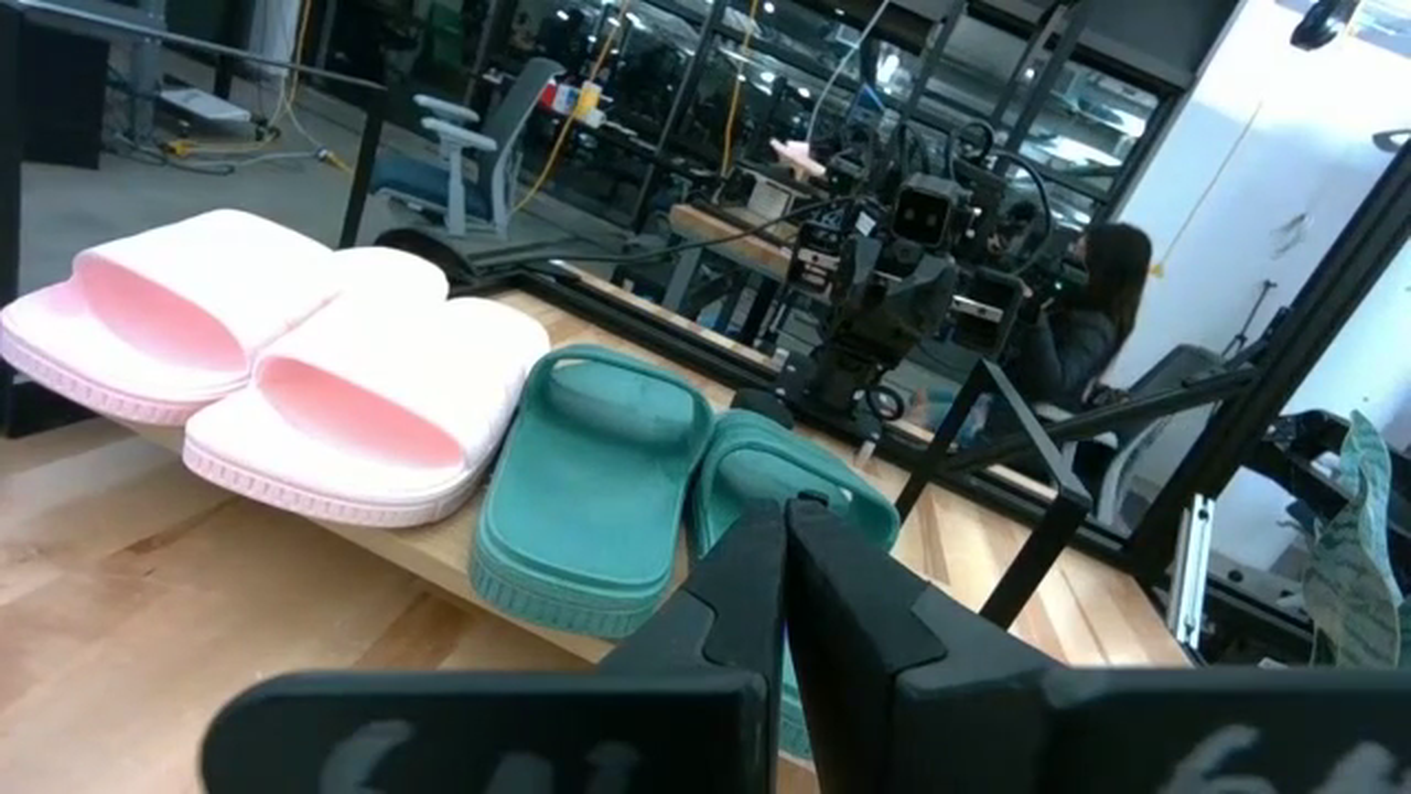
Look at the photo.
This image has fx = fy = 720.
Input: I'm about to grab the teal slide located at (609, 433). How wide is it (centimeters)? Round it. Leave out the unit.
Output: 8
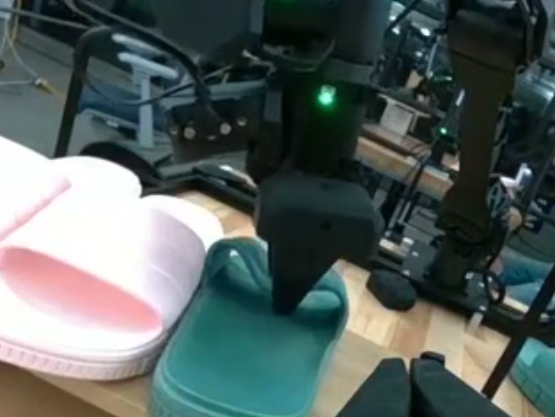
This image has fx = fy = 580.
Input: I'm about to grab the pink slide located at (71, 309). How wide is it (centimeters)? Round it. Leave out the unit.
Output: 10
